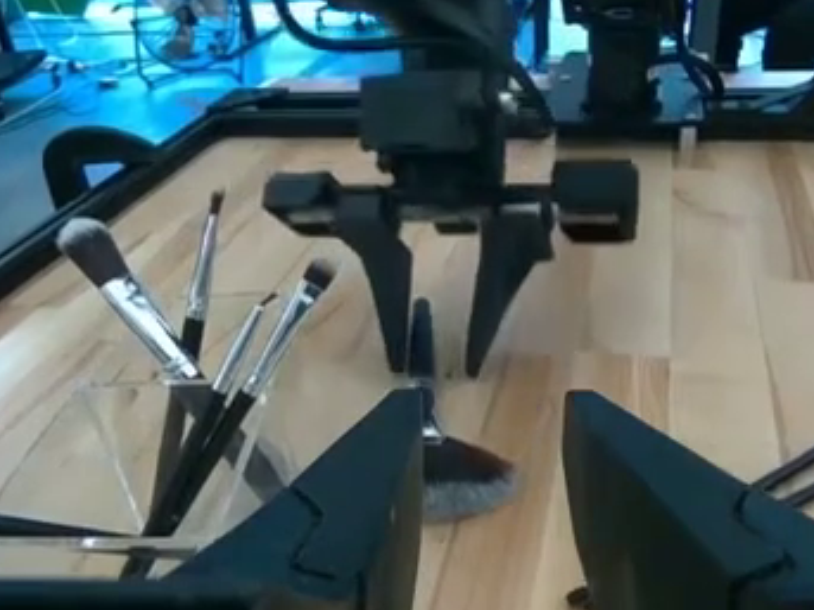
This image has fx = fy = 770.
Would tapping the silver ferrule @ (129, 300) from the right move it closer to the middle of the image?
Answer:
no
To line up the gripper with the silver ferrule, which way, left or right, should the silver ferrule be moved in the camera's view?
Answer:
right
